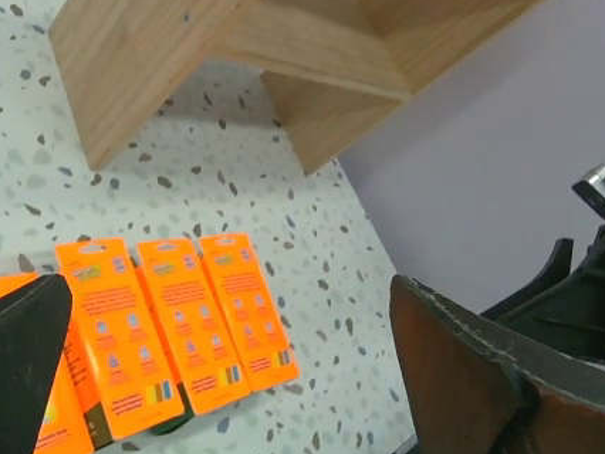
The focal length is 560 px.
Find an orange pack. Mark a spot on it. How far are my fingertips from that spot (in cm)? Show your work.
Where the fingertips would meet: pixel (226, 282), depth ≈ 14.8 cm
Orange pack: pixel (230, 263), depth ≈ 57.7 cm
Ahead = object depth - fingertip depth = 57.7 - 14.8 = 42.9 cm
Right of the fingertips ≈ -2.0 cm
Down from the fingertips ≈ 5.1 cm
Distance = √(ahead² + right² + down²) = √(42.9² + (-2.0)² + 5.1²) = 43.2 cm
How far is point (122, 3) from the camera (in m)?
0.57
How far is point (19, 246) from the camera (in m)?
0.51
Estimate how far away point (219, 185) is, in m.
0.74
